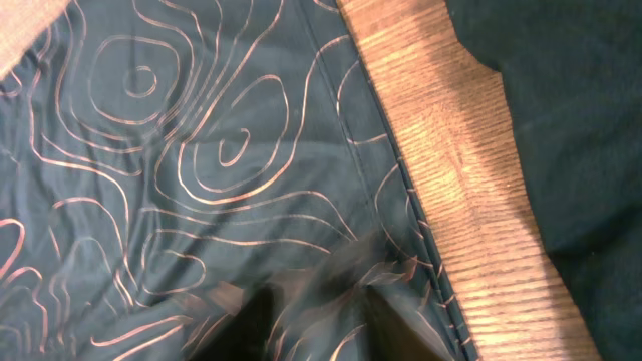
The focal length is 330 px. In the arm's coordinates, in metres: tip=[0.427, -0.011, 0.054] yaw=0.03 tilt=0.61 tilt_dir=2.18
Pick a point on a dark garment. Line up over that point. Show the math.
Dark garment: pixel (560, 45)
Where the gripper would land: (365, 262)
Error right in the image ≈ 0.075 m
Error up in the image ≈ 0.084 m
Image right, in the arm's axes = (cos(yaw), sin(yaw)) = (cos(0.03), sin(0.03)) = (1.000, 0.030)
Image up, in the arm's axes = (-sin(yaw), cos(yaw)) = (-0.030, 1.000)
Move = error right × image right + error up × image up = 0.075 × (1.000, 0.030) + 0.084 × (-0.030, 1.000) = (0.072, 0.086) m
New position = tip + move = (0.427, -0.011) + (0.072, 0.086) = (0.499, 0.075) m
Distance to move = √(0.072² + 0.086²) = 0.112 m
Already lined up (within 0.02 m)? 0.112 ≥ 0.02, so no
